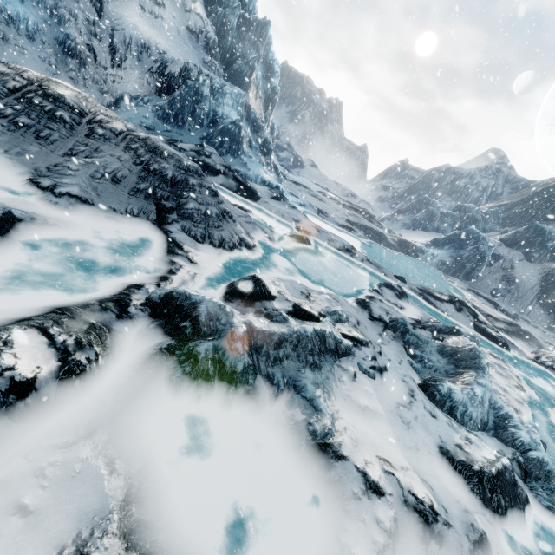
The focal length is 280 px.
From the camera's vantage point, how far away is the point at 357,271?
555 inches

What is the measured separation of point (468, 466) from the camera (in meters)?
4.66

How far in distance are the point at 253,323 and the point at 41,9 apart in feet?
71.1

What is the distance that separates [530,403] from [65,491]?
43.2 feet

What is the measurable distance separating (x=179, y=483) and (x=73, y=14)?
24309mm

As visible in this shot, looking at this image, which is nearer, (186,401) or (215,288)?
(186,401)

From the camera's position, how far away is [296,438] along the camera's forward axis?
380 cm

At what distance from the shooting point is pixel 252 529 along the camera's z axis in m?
2.91

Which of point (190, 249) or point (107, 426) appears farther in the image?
point (190, 249)

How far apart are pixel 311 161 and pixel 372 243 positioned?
188 feet

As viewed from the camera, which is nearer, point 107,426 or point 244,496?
point 107,426

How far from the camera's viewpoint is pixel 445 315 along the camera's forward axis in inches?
560

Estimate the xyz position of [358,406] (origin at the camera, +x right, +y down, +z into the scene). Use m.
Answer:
(1.44, 2.28, 4.92)

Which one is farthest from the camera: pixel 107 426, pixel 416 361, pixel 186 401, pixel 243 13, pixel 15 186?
pixel 243 13

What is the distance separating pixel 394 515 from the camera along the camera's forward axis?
3465 mm

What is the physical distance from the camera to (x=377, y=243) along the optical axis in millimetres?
25828

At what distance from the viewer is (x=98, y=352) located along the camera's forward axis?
3322 mm

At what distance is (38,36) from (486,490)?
24488 mm

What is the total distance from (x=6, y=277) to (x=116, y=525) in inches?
148

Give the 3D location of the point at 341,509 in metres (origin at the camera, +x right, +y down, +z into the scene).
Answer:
(0.76, 2.76, 3.30)

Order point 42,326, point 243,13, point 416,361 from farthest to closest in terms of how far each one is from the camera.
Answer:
1. point 243,13
2. point 416,361
3. point 42,326

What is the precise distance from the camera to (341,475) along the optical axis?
3572 millimetres

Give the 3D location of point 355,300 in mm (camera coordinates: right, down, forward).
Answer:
(2644, 783, 9453)
